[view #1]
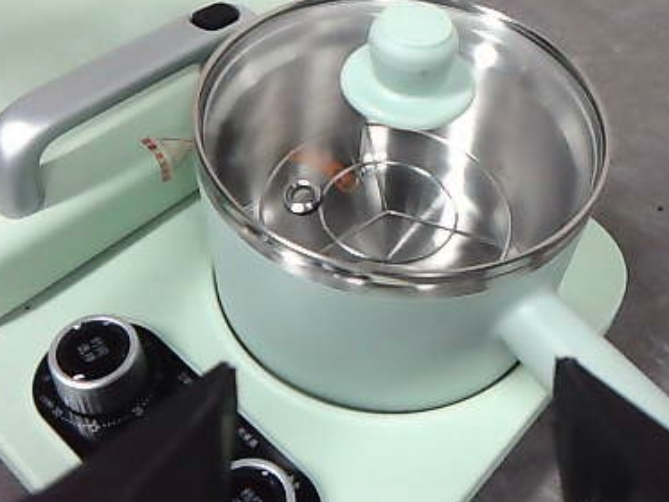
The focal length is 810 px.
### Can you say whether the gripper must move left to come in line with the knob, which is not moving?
Yes

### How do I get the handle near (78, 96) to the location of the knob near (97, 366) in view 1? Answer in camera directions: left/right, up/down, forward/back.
1.6 cm right, 10.3 cm down, 2.3 cm back

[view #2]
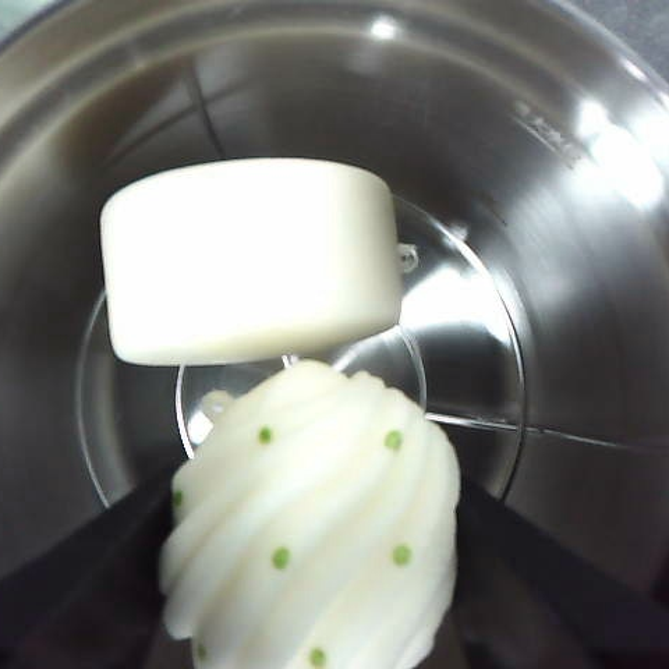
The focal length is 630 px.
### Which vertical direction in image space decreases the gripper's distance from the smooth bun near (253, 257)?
Up

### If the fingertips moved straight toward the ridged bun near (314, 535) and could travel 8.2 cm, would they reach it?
Yes

